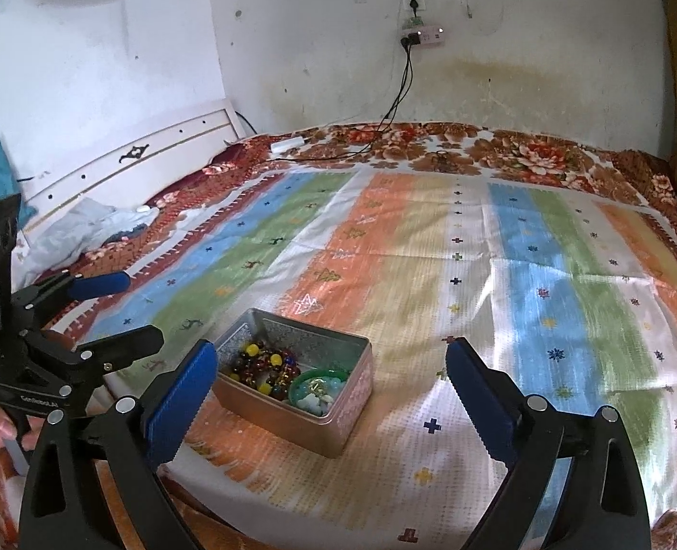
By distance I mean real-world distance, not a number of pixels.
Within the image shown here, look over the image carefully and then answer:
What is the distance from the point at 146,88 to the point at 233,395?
1.251m

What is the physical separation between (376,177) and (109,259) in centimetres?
73.4

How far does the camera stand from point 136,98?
2.625 feet

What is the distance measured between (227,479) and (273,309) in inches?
9.38

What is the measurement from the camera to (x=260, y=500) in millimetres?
179

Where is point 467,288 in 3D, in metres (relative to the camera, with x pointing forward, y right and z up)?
(0.384, 0.181, -0.020)

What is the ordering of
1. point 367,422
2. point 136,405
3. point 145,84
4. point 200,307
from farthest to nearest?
point 145,84
point 200,307
point 367,422
point 136,405

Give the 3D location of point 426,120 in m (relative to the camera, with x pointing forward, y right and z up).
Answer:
(1.007, 0.350, 0.607)

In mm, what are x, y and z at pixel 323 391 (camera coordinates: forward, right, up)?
(282, -15, -118)

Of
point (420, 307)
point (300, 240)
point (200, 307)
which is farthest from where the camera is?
point (300, 240)

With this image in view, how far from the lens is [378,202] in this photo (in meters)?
0.652

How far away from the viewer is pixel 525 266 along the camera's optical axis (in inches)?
15.38

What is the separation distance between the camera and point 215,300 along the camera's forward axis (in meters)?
0.418

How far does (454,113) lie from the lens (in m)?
0.944

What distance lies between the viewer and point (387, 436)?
0.226 meters

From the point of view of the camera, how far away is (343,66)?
980 mm

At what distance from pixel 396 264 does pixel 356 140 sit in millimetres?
788

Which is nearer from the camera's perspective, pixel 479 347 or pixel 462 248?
pixel 479 347

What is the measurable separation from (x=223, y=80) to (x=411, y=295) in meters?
1.467

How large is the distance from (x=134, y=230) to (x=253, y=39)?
1.050m

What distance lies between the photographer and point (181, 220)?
71.8 centimetres

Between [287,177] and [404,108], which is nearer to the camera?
[287,177]

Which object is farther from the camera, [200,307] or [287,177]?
[287,177]
